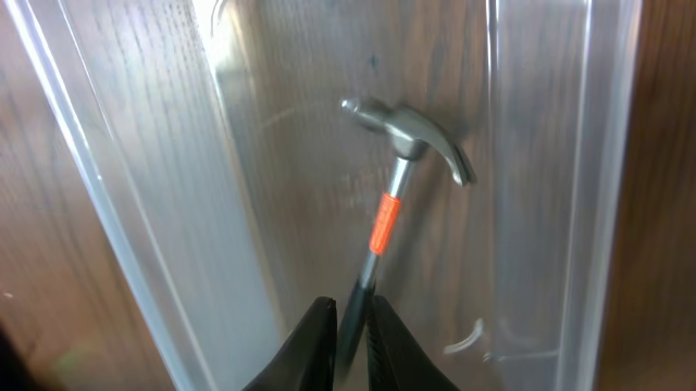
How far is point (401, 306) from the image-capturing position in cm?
26.4

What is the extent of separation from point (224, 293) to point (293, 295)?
0.054 metres

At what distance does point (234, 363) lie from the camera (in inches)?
11.92

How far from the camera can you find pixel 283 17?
19.6cm

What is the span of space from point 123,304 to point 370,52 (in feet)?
0.904

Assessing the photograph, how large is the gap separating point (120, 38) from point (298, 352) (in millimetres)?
226

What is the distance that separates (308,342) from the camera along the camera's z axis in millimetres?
66

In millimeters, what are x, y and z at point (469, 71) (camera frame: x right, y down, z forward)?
(70, -69, 198)

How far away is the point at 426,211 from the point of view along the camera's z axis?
0.233 metres

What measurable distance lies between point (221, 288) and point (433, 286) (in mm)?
161

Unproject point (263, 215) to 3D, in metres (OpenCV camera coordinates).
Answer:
(-0.056, 0.015, 0.245)

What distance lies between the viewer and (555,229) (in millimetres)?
230

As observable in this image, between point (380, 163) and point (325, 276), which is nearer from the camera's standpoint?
point (380, 163)

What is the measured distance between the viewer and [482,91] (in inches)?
7.92

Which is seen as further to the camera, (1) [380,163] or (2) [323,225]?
(2) [323,225]

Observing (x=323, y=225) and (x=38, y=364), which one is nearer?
(x=323, y=225)

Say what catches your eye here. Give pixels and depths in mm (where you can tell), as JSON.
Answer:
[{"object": "hammer", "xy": [392, 206]}, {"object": "container", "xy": [131, 206], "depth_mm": 251}]

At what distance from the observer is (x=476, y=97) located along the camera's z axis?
0.202 metres
